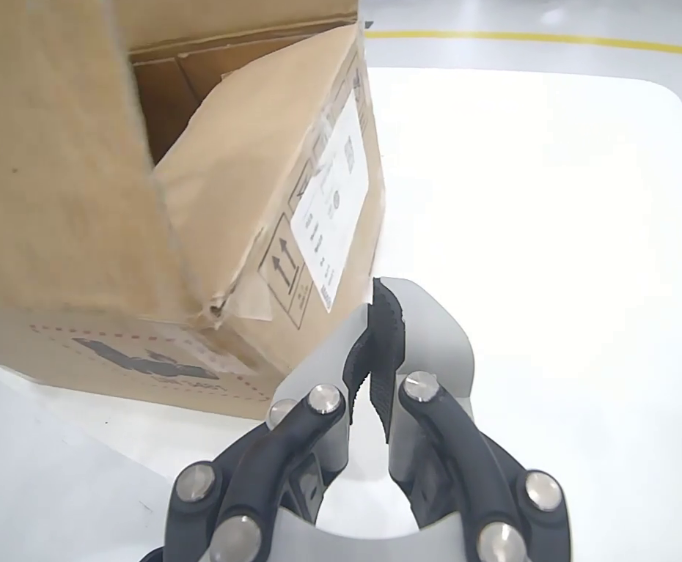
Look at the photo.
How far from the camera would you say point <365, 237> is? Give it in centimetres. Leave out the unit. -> 29.4
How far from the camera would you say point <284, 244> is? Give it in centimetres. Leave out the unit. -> 16.8
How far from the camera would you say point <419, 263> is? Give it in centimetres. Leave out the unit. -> 31.7
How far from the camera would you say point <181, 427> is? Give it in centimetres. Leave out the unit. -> 26.8
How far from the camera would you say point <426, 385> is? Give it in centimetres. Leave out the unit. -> 8.3
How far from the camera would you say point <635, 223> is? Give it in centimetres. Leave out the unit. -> 28.8
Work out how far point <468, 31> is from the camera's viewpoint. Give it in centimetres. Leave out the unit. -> 188.1
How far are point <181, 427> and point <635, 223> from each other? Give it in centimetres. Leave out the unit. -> 41.9
